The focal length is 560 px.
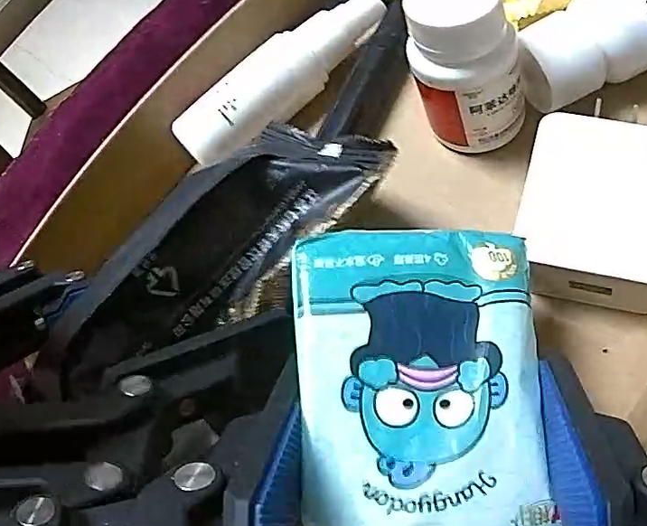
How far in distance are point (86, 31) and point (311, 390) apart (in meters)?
2.347

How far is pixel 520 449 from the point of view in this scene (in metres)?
0.099

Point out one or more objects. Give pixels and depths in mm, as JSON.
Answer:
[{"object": "light-blue tissue pack", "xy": [408, 361], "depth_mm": 105}, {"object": "white charger", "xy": [603, 208], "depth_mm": 132}, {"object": "red-labelled pill bottle", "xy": [463, 63], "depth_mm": 145}]

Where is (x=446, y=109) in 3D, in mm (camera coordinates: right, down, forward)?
(37, -47, 163)

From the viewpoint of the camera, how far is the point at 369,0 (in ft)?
0.680

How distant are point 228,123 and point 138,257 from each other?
8.7 centimetres

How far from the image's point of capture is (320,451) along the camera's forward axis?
10.0 centimetres

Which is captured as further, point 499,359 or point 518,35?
point 518,35

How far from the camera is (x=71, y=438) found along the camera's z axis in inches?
4.03

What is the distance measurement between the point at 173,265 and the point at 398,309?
0.189 ft

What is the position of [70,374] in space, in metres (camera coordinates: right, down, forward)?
(-0.062, 0.027, 0.123)

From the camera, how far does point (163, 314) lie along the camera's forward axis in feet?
0.443

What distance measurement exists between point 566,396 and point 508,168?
9.9 centimetres

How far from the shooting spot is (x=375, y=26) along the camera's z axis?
0.209 meters

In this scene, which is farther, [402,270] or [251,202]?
[251,202]

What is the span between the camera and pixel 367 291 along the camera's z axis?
0.112m

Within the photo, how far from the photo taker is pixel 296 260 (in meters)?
0.117
